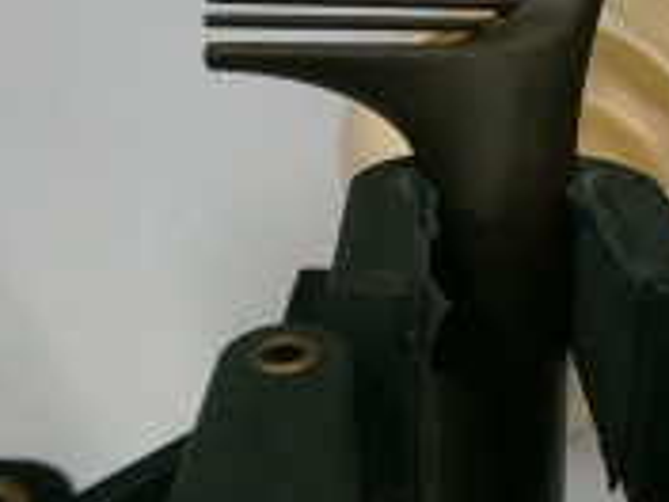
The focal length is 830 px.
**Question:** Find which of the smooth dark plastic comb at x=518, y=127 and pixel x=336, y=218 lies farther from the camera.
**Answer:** Pixel x=336, y=218

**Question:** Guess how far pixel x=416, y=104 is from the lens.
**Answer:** 9.5 cm

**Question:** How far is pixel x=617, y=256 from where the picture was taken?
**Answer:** 7.9 cm

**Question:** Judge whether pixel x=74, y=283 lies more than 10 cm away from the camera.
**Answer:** Yes

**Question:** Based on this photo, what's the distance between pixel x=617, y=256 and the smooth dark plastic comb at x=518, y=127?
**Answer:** 2.1 cm

